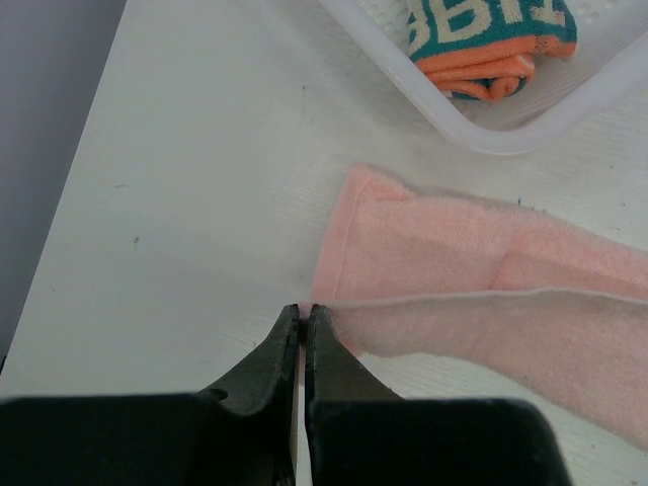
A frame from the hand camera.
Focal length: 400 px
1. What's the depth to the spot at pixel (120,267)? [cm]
It's 32.3 centimeters away.
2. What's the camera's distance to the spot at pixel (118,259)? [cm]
Close to 32.4 centimeters.
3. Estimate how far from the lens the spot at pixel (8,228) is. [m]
0.330 meters or so.
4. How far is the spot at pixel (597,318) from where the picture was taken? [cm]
It's roughly 24.4 centimeters from the lens.
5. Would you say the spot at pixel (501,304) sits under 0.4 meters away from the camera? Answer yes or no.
yes
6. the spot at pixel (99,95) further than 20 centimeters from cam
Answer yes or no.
yes
